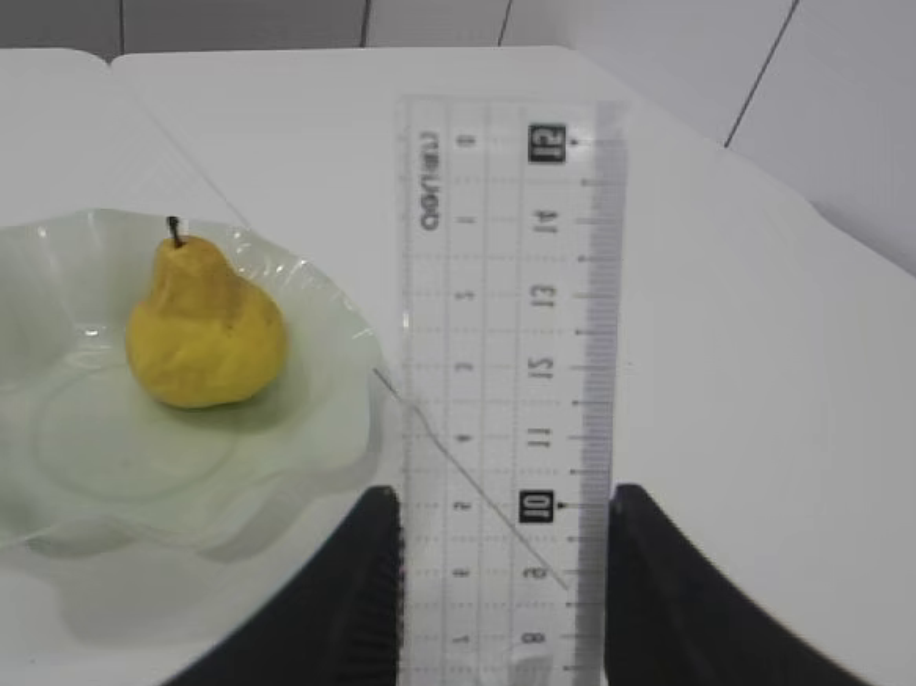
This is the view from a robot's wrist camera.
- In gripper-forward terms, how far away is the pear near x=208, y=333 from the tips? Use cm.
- ~24.0 centimeters
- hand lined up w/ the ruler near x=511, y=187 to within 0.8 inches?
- no
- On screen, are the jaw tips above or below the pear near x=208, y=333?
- below
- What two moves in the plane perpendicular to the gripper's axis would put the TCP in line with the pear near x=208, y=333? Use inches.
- 5.2 inches left; 2.8 inches down
